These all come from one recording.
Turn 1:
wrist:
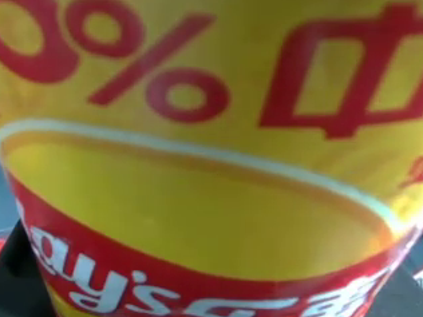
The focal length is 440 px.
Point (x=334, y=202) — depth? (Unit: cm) 4.9 cm
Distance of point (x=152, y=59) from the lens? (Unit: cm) 3.8 cm
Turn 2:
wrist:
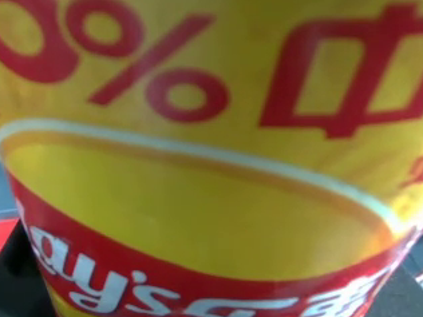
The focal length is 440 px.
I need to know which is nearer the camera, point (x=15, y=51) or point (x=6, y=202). point (x=15, y=51)
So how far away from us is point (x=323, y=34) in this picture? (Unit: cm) 3.7 cm
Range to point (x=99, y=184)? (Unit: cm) 4.9 cm
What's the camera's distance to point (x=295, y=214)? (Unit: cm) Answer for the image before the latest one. 5.0 cm
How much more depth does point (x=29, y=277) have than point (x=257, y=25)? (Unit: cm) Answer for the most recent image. 4.7 cm
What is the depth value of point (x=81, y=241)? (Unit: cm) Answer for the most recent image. 5.6 cm
